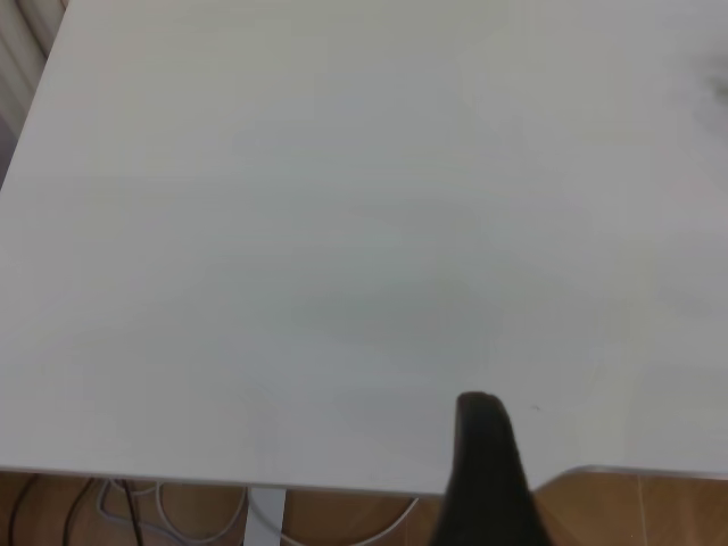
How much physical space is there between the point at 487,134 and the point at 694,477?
30.0cm

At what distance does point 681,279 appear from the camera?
20.38 inches

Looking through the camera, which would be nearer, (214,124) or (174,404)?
(174,404)

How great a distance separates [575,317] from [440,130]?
19.3cm

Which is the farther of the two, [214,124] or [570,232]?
[214,124]

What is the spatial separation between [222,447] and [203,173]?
0.738ft

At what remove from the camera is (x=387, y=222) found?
0.54 meters

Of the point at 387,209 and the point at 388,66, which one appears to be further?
the point at 388,66

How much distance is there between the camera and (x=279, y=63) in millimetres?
615

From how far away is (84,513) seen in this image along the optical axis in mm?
1124

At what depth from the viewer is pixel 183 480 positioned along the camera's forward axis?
454 millimetres

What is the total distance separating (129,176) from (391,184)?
211 mm

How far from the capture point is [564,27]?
2.069 ft

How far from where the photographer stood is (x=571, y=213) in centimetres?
54.4

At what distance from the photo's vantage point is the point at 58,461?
1.501 ft

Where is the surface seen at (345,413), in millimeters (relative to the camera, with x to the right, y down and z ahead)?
(-18, 90, 473)

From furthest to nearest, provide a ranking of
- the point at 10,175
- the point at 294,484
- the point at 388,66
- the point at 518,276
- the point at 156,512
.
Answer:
the point at 156,512 > the point at 388,66 > the point at 10,175 > the point at 518,276 > the point at 294,484

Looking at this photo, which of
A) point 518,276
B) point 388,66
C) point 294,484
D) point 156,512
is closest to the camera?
point 294,484

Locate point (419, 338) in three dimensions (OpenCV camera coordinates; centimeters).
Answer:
(3.4, 4.1, 49.8)

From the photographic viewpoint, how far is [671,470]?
0.45 metres

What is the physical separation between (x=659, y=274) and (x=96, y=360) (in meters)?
0.41

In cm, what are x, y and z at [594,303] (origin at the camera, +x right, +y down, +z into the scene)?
(16.2, 1.6, 51.0)

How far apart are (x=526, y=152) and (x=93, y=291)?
1.159 feet
